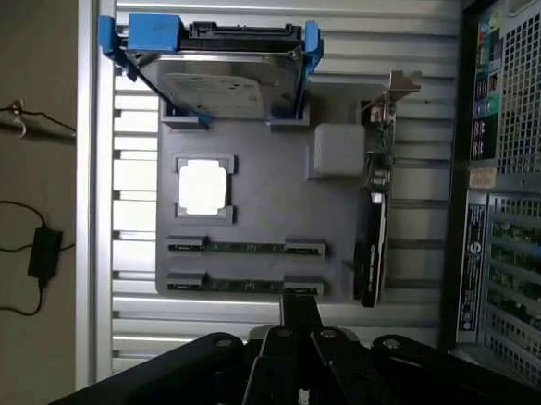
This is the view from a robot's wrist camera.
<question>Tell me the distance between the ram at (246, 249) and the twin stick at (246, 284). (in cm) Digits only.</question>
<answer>3.4</answer>
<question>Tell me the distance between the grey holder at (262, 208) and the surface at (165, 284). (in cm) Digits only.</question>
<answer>11.9</answer>
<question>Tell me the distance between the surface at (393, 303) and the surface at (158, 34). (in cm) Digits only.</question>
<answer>30.9</answer>
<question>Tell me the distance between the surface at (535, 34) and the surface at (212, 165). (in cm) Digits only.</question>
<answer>26.5</answer>
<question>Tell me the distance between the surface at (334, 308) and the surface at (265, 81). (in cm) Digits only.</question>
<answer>23.0</answer>
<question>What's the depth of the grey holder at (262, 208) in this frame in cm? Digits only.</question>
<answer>34.5</answer>
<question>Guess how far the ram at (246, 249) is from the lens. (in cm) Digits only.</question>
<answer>34.6</answer>
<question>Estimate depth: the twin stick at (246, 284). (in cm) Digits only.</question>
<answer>34.9</answer>
